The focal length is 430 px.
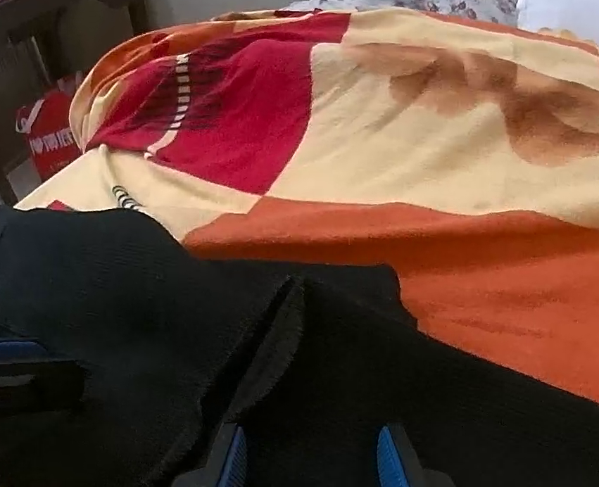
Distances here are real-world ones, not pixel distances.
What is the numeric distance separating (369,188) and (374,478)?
0.563ft

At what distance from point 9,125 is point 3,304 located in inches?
86.27

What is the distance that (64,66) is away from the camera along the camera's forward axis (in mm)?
1884

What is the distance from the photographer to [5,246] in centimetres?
22.2

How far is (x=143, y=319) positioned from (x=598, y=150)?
24.8 centimetres

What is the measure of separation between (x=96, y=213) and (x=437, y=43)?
12.55 inches

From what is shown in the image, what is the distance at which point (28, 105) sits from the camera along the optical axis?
1.376m

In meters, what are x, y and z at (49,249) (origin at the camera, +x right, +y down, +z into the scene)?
(-0.128, -0.002, 0.199)

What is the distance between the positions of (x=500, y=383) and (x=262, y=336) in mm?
73

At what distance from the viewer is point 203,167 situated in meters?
0.303

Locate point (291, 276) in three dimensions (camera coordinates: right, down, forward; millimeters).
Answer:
(-2, 11, 140)

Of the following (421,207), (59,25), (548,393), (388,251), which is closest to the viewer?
(548,393)

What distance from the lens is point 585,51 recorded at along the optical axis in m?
0.337

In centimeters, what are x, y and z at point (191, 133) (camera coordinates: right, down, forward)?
(-8.8, -9.3, 34.5)

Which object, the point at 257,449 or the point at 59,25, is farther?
the point at 59,25

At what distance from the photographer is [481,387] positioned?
0.111m

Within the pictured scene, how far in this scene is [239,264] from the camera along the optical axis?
0.163m

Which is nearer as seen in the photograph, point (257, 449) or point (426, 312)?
point (257, 449)

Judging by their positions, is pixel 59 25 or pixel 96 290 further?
pixel 59 25

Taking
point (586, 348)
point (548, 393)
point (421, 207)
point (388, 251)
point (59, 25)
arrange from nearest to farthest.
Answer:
point (548, 393)
point (586, 348)
point (388, 251)
point (421, 207)
point (59, 25)

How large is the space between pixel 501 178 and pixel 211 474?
0.207m

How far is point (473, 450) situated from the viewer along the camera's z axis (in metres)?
0.104

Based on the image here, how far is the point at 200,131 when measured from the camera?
34.3 cm
